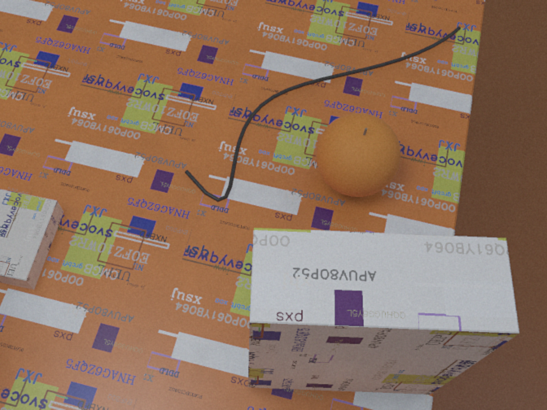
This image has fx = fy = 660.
Q: Say the depth of the box @ (10, 238). Roughly is fine.
A: 61 cm.
Q: Say the depth of the point at (306, 296). Roughly is fine.
A: 41 cm.
Q: Say the depth of the point at (352, 364). Roughly is fine.
A: 49 cm.
